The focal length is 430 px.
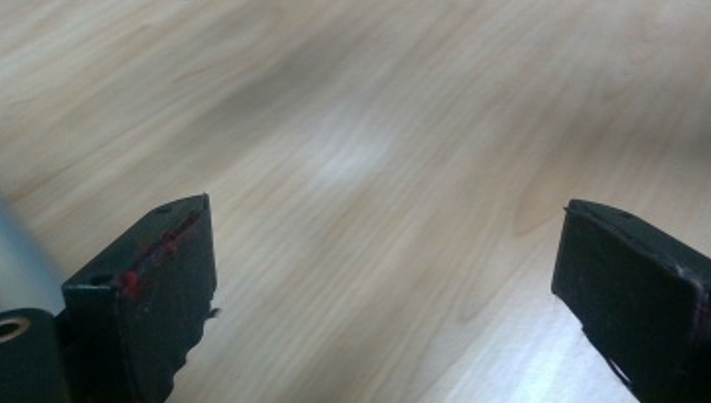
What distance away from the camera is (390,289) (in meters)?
0.211

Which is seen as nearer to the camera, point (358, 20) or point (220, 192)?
point (220, 192)

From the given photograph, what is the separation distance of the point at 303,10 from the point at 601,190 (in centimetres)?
23.6

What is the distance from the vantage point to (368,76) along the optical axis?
286 millimetres

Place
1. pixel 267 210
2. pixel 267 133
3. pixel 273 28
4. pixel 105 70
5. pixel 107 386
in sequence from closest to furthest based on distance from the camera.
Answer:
pixel 107 386, pixel 267 210, pixel 267 133, pixel 105 70, pixel 273 28

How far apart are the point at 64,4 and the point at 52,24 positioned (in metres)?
0.022

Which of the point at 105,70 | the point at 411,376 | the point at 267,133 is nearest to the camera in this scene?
the point at 411,376

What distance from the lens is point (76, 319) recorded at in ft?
0.203

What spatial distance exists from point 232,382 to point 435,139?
0.567 feet

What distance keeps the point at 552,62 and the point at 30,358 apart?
12.88 inches

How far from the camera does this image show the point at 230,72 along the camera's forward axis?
0.283 meters

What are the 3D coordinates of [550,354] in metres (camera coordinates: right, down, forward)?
(0.090, 0.071, 0.198)

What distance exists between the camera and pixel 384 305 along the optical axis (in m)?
0.207

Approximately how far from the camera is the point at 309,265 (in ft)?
0.706

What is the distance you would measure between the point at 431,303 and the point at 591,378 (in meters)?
0.077

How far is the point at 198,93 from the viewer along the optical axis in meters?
0.272

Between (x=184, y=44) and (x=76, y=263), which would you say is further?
(x=184, y=44)

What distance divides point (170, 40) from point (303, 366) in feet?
0.784

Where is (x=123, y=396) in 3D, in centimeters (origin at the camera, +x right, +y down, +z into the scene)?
(-3.6, 3.0, 6.5)

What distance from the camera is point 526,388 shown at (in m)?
0.190

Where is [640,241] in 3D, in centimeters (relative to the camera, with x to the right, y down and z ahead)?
(5.0, 0.7, 7.5)

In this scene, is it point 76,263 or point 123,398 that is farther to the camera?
point 76,263

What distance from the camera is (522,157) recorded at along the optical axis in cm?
25.7
